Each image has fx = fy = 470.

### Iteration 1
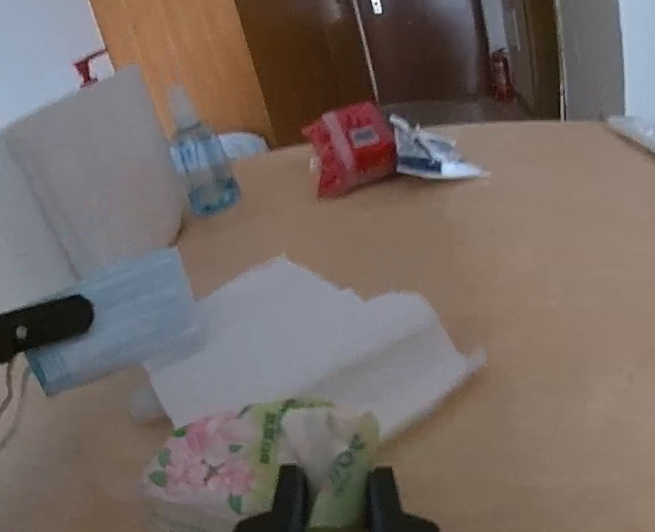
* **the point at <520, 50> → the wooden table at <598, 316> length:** 129.9 inches.
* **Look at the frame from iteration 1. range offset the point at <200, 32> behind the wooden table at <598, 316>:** 52.7 inches.
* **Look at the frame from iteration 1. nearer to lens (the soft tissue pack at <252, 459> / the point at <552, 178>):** The soft tissue pack at <252, 459>.

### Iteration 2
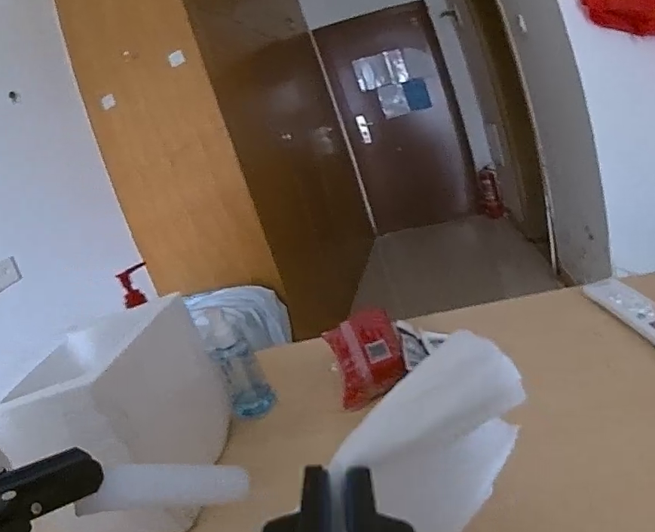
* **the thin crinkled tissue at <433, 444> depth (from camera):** 4.9 inches.
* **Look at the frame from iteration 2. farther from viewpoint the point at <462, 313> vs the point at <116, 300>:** The point at <116, 300>.
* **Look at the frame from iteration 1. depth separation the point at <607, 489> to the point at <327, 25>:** 96.7 inches.
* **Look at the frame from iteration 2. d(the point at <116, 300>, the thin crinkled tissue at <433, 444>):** 71.1 inches.
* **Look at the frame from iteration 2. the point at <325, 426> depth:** 16.9 inches.
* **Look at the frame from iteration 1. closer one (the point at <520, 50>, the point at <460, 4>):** The point at <520, 50>.
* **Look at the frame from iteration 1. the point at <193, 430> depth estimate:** 5.3 inches.
